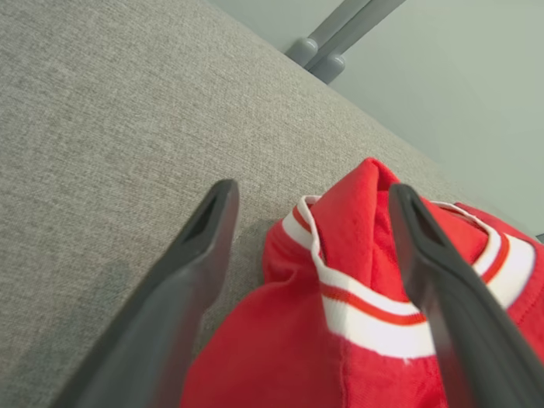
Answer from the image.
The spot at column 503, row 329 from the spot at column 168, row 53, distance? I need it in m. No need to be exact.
About 0.18 m, straight-line.
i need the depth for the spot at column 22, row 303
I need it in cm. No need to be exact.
About 11 cm from the camera.
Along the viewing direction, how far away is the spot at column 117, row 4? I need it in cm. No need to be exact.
That's 17 cm.
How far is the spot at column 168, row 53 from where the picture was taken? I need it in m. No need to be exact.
Around 0.18 m.
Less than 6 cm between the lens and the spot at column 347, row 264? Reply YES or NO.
NO
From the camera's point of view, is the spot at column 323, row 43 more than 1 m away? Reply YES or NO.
NO
